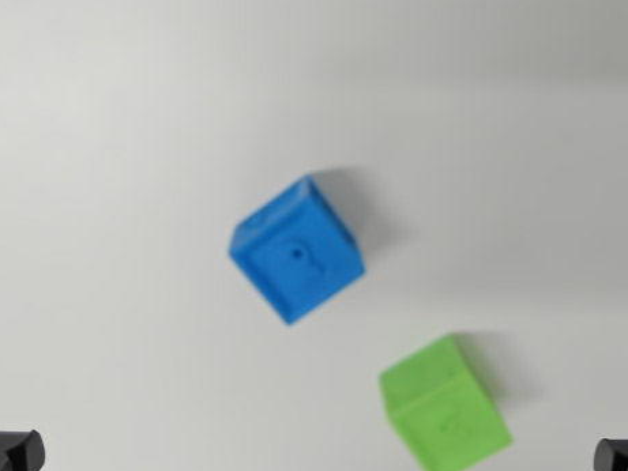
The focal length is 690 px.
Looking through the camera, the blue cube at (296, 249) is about 36 cm away.
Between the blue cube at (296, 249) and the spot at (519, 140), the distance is 15 cm.
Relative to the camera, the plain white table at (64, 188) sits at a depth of 40 cm.
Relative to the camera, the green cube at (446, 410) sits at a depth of 39 cm.
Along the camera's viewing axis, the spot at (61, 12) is 38 cm out.
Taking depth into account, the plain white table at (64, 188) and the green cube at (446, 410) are 25 cm apart.
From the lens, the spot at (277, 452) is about 46 cm away.
